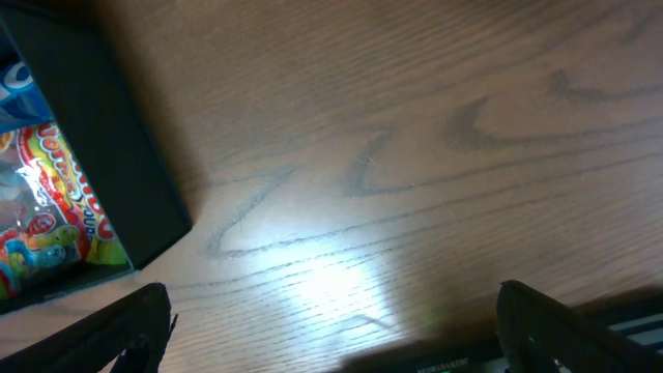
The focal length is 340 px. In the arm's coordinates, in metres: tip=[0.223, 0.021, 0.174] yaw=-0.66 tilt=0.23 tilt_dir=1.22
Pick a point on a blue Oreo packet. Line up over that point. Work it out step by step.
Blue Oreo packet: pixel (24, 108)
Where the gripper would land: (345, 180)
Offset right in the image ≈ -0.237 m
Offset up in the image ≈ 0.056 m
Image right, in the arm's axes = (cos(yaw), sin(yaw)) = (cos(-0.66), sin(-0.66)) = (0.790, -0.613)
Image up, in the arm's axes = (-sin(yaw), cos(yaw)) = (0.613, 0.790)
Move = offset right * image right + offset up * image up = -0.237 * (0.790, -0.613) + 0.056 * (0.613, 0.790) = (-0.153, 0.190) m
New position = tip + move = (0.223, 0.021) + (-0.153, 0.190) = (0.070, 0.211) m
Length of the move = sqrt((-0.153)^2 + 0.190^2) = 0.244 m
Lined up already (within 0.02 m)? 0.244 >= 0.02, so no
